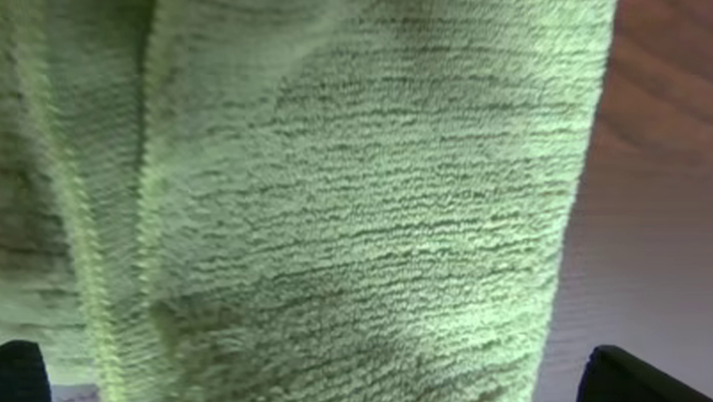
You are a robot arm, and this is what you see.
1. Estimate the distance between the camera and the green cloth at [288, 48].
About 121 millimetres
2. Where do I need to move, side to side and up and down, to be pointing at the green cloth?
3 millimetres left and 41 millimetres up
